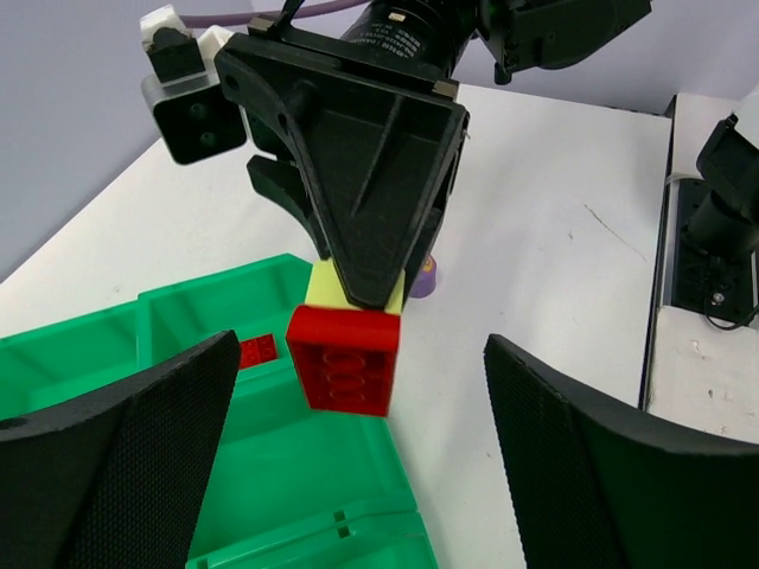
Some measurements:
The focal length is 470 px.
Could you work out how far sideways the hand needs to shift to line up with the small red plastic brick at [344, 350]? -> Left: 0.004 meters.
How long is a straight line from the fingertips to the pale yellow-green lego? -> 0.020 meters.
